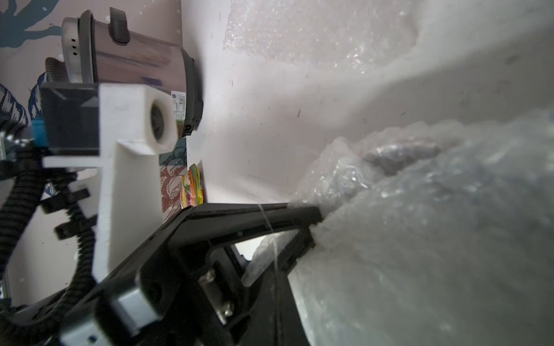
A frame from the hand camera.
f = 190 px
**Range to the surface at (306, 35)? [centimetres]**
17.7 cm

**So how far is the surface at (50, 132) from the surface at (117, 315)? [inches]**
3.1 in

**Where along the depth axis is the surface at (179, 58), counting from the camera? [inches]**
14.7 in

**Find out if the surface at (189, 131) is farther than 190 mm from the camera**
Yes

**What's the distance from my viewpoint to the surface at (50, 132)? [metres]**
0.086 m

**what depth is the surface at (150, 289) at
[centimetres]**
7.2 cm

